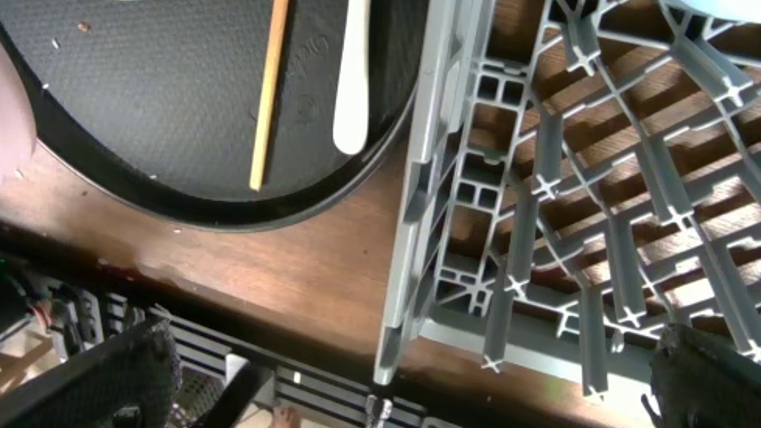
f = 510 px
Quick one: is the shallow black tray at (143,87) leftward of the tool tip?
yes
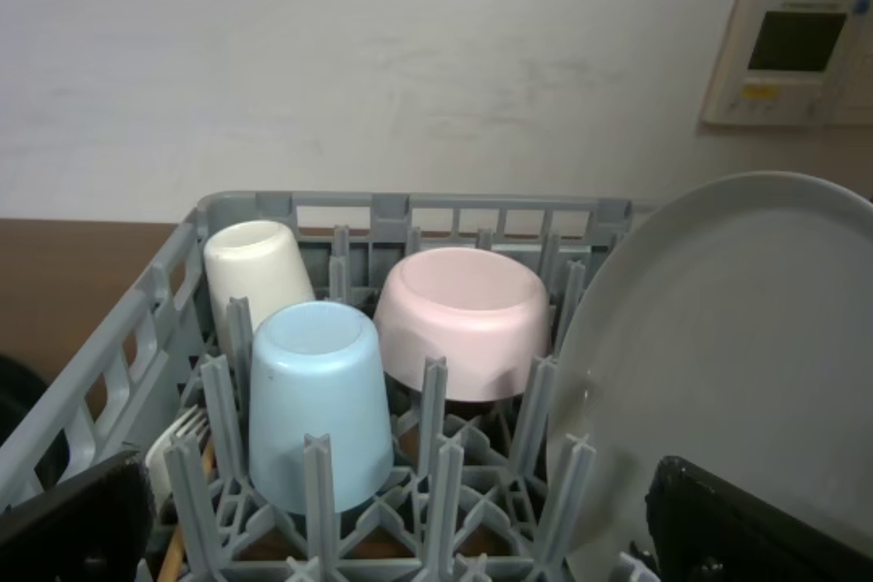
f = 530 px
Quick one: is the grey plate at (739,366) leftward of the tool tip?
no
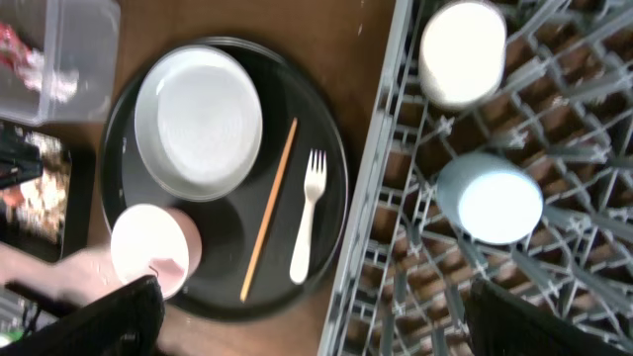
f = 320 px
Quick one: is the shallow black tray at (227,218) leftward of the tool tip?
yes
